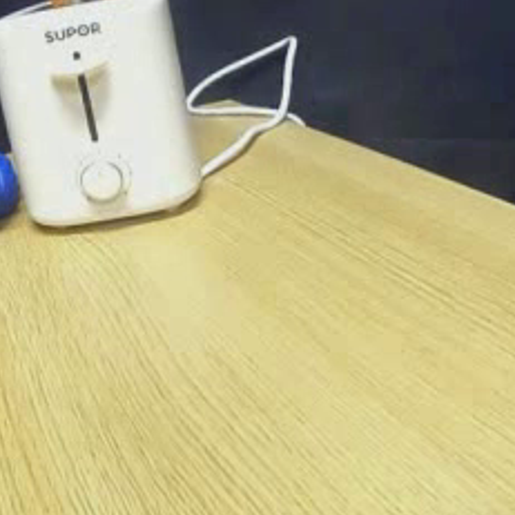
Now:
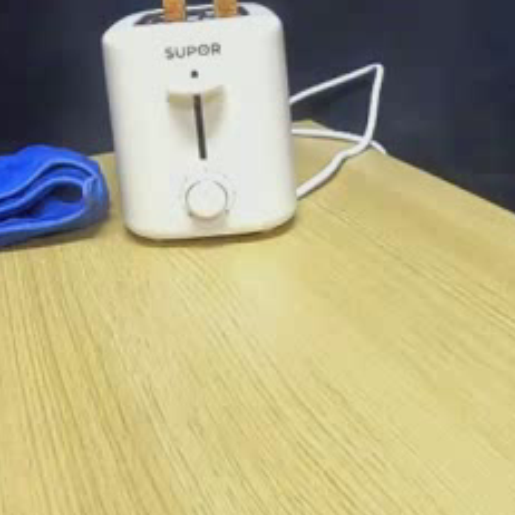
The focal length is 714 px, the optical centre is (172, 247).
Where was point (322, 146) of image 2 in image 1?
[235, 122]
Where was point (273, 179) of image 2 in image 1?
[169, 155]
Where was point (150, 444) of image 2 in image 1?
[29, 430]
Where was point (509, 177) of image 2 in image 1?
[436, 141]
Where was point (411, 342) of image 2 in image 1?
[307, 308]
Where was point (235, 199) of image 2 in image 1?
[131, 179]
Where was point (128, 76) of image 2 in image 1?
[13, 64]
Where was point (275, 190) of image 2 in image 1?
[172, 167]
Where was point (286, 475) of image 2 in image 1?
[163, 453]
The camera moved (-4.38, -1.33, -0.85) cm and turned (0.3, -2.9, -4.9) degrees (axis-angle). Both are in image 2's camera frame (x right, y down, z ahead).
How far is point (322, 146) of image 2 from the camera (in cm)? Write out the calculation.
Match in image 1: (235, 122)
Lens distortion: too large to triangulate
Depth by eye ~ 75.7 cm
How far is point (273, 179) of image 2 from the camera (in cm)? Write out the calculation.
Match in image 1: (169, 155)
Lens distortion: too large to triangulate
Depth by eye ~ 52.2 cm
